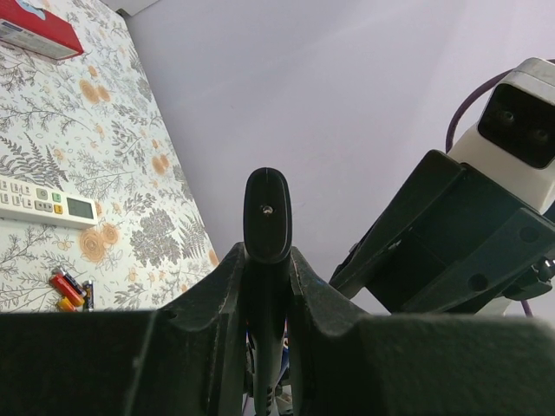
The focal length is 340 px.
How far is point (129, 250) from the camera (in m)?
0.49
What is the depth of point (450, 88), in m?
0.72
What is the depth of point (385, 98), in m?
0.74
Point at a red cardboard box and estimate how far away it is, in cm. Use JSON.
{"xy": [29, 28], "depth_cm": 38.9}
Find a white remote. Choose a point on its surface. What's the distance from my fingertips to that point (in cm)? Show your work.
Where the fingertips would meet: pixel (267, 252), depth ≈ 14.9 cm
White remote: pixel (26, 201), depth ≈ 33.1 cm
Forward = object depth − fingertip depth = 33.1 − 14.9 = 18.2 cm
Right of the fingertips ≈ -23.9 cm
Down from the fingertips ≈ -2.8 cm
Distance = √(forward² + right² + down²) = √(18.2² + (-23.9)² + (-2.8)²) = 30.2 cm
